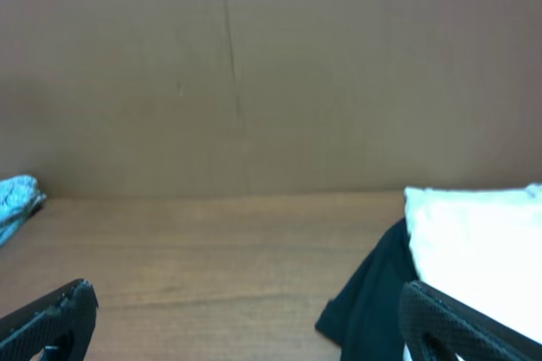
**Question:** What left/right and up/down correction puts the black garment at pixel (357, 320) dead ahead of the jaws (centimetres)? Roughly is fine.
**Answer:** 12 to the right, 22 down

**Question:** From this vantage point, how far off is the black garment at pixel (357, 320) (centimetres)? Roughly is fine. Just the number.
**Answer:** 36

